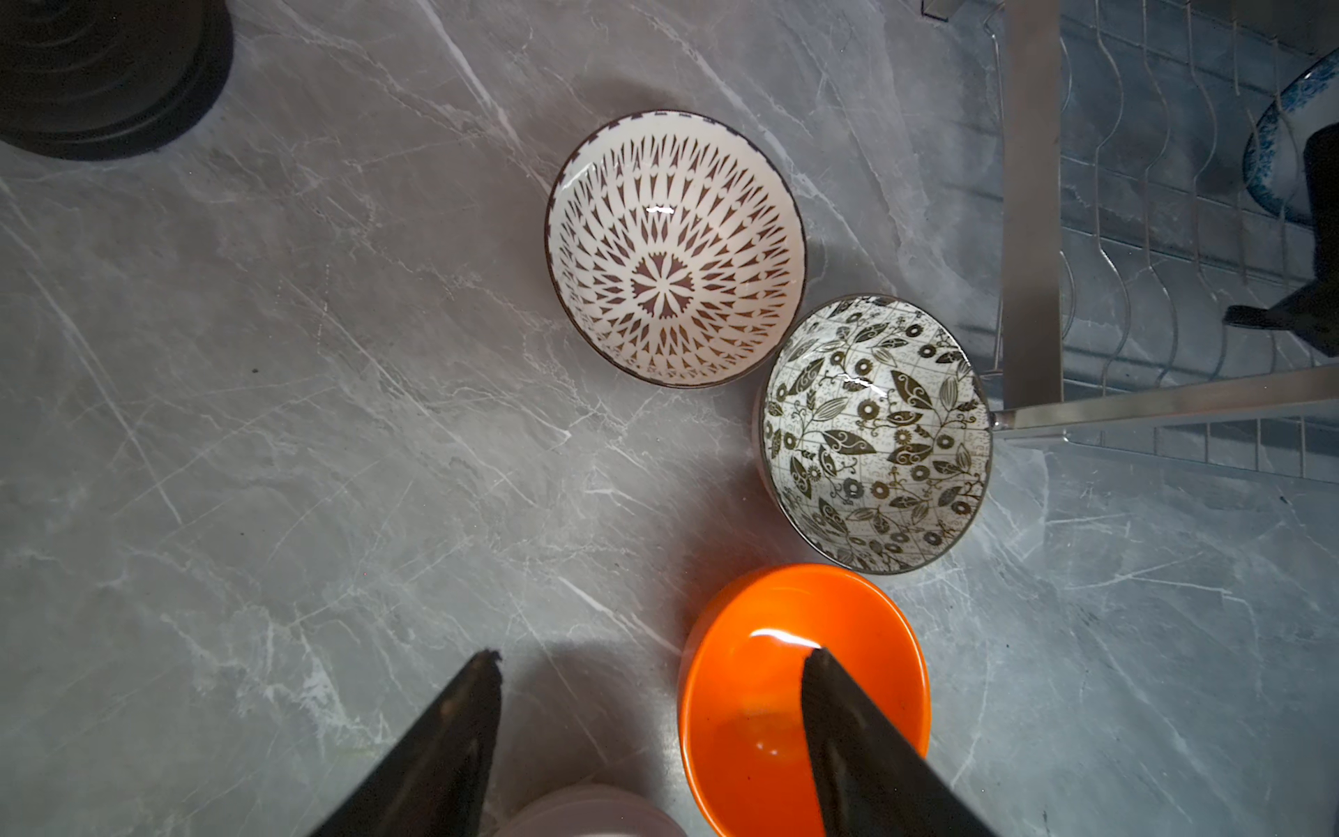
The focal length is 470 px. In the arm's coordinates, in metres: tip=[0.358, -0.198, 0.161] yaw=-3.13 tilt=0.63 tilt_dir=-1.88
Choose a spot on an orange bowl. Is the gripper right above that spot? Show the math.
Orange bowl: pixel (792, 608)
Spot straight below the gripper: (589, 557)
Offset right in the image ≈ 0.090 m
Offset up in the image ≈ -0.019 m
Image right, in the arm's axes = (cos(yaw), sin(yaw)) = (cos(-3.13), sin(-3.13)) = (-1.000, -0.012)
Image up, in the arm's axes = (-sin(yaw), cos(yaw)) = (0.012, -1.000)
Move = offset right × image right + offset up × image up = 0.090 × (-1.000, -0.012) + (-0.019) × (0.012, -1.000) = (-0.090, 0.018) m
Goal = tip + move = (0.358, -0.198) + (-0.090, 0.018) = (0.268, -0.180) m
Length of the move = √((-0.090)² + 0.018²) = 0.092 m
Lined up (within 0.02 m)? 0.092 ≥ 0.02, so no
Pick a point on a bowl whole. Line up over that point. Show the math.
Bowl whole: pixel (671, 222)
Spot straight below the gripper: (589, 557)
Offset right in the image ≈ 0.037 m
Offset up in the image ≈ 0.158 m
Image right, in the arm's axes = (cos(yaw), sin(yaw)) = (cos(-3.13), sin(-3.13)) = (-1.000, -0.012)
Image up, in the arm's axes = (-sin(yaw), cos(yaw)) = (0.012, -1.000)
Move = offset right × image right + offset up × image up = 0.037 × (-1.000, -0.012) + 0.158 × (0.012, -1.000) = (-0.035, -0.158) m
Goal = tip + move = (0.358, -0.198) + (-0.035, -0.158) = (0.323, -0.356) m
Length of the move = √((-0.035)² + (-0.158)²) = 0.162 m
Lined up before moving (within 0.02 m)? 0.162 ≥ 0.02, so no
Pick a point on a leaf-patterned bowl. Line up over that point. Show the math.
Leaf-patterned bowl: pixel (872, 405)
Spot straight below the gripper: (589, 557)
Offset right in the image ≈ 0.150 m
Offset up in the image ≈ 0.073 m
Image right, in the arm's axes = (cos(yaw), sin(yaw)) = (cos(-3.13), sin(-3.13)) = (-1.000, -0.012)
Image up, in the arm's axes = (-sin(yaw), cos(yaw)) = (0.012, -1.000)
Move = offset right × image right + offset up × image up = 0.150 × (-1.000, -0.012) + 0.073 × (0.012, -1.000) = (-0.149, -0.075) m
Goal = tip + move = (0.358, -0.198) + (-0.149, -0.075) = (0.209, -0.273) m
Length of the move = √((-0.149)² + (-0.075)²) = 0.167 m
Lined up before moving (within 0.02 m)? 0.167 ≥ 0.02, so no
